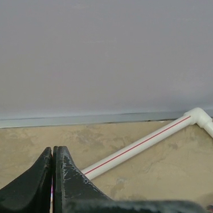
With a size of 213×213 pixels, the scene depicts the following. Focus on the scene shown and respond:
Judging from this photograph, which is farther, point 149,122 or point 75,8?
point 149,122

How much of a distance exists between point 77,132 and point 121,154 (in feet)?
0.36

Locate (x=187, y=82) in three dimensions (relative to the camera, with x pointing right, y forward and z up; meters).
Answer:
(0.179, 0.582, 0.053)

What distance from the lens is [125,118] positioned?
0.61 m

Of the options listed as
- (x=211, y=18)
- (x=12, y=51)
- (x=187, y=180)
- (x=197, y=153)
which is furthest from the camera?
(x=197, y=153)

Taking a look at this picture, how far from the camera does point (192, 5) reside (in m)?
0.42

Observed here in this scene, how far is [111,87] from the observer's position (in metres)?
0.54

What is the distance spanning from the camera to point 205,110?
682mm

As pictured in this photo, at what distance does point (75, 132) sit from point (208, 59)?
319mm

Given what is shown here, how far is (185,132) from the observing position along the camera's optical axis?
0.62m

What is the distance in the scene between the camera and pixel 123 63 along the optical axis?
19.23 inches

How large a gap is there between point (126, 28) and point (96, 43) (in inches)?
2.23

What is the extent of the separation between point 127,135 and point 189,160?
0.15m

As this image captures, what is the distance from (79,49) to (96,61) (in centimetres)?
4.7

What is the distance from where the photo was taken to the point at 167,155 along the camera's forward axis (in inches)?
22.47

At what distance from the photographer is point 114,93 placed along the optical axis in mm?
557

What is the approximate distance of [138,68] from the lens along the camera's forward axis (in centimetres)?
50.9

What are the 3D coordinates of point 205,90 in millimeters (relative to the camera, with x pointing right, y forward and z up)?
(231, 622, 37)

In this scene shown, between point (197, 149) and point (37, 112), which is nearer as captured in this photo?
point (37, 112)

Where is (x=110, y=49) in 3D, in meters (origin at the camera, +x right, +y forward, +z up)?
(0.005, 0.454, 0.103)

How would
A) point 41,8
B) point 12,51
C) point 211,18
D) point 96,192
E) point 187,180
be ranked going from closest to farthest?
point 96,192 < point 41,8 < point 12,51 < point 211,18 < point 187,180

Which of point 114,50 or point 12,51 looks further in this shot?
point 114,50

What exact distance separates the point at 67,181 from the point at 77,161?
44.0 cm
